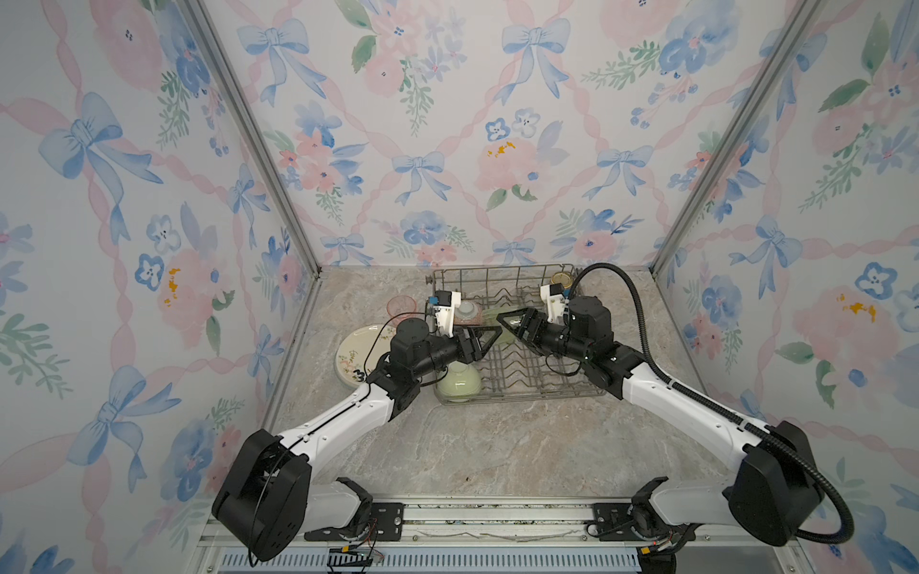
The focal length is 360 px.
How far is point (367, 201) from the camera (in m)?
1.065
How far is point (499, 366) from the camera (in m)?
0.995
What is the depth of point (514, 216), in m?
1.112
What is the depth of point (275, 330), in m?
0.987
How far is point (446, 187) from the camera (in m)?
1.036
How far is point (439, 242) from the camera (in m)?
1.184
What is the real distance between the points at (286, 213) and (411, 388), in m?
0.734
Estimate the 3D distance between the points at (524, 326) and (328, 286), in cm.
75.5
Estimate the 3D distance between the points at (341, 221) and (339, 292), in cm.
22.6
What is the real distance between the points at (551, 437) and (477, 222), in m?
0.663
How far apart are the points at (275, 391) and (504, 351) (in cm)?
64.5
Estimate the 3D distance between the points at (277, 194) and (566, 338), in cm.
86.9
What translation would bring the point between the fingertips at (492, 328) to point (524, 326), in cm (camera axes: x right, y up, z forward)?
5.6, 0.8, -6.4
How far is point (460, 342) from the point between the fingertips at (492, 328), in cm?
11.1
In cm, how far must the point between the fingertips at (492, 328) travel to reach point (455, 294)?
11.6
